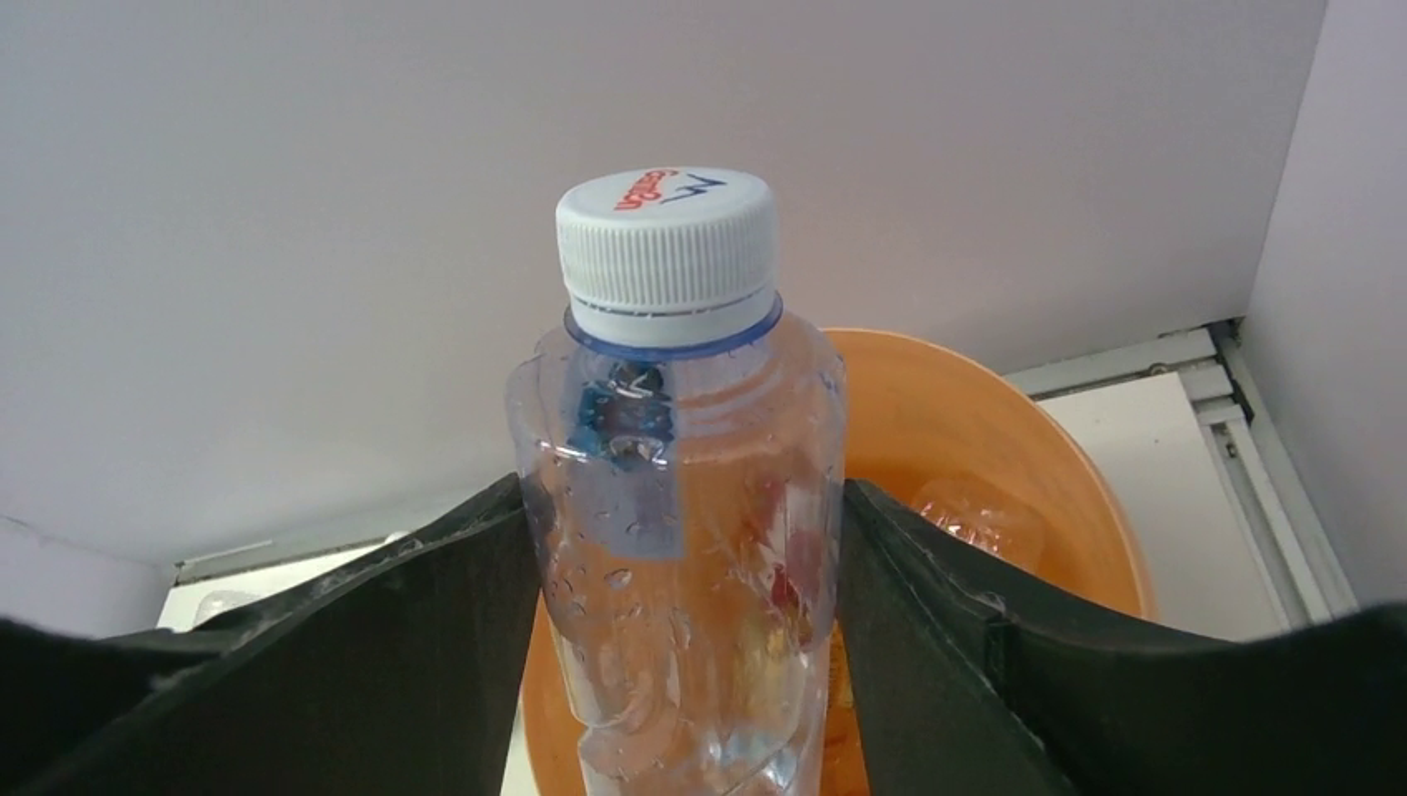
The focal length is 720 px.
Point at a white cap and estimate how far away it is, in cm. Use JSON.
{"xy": [669, 259], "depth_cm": 9.4}
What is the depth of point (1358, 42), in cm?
28.9
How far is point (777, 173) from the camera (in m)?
0.374
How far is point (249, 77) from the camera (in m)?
0.325
